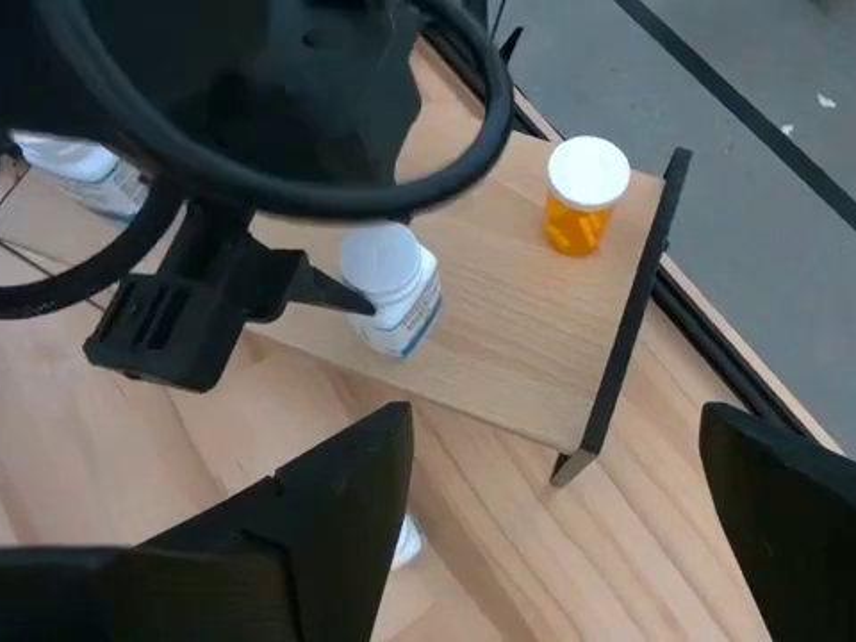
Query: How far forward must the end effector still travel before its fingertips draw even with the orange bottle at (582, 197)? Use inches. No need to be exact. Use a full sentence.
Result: Ignoring sideways offset, the orange bottle at (582, 197) is ahead of the fingertips along the tool axis by 9 inches.
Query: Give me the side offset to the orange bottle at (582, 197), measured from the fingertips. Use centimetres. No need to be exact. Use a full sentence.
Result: The lateral offset of the orange bottle at (582, 197) from the gripper fingertips is 3 centimetres right.
